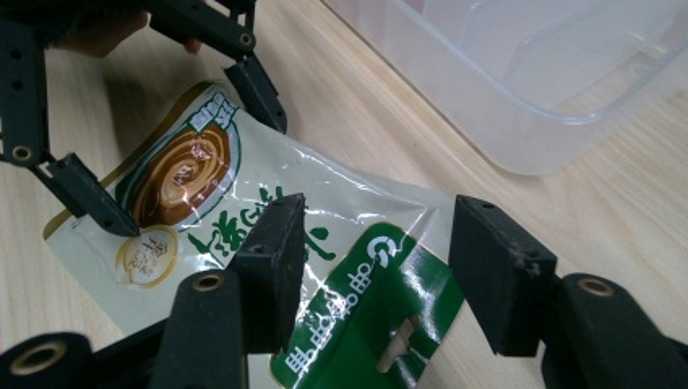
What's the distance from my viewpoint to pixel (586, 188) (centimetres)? Roughly 16.4 cm.
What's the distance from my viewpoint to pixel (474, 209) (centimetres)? Roughly 8.9 cm.
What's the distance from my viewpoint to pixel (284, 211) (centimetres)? Roughly 9.0 cm.
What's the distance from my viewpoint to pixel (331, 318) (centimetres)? Roughly 13.4 cm.
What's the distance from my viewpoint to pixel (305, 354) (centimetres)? Roughly 13.0 cm.
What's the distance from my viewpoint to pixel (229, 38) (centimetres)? Roughly 16.0 cm.
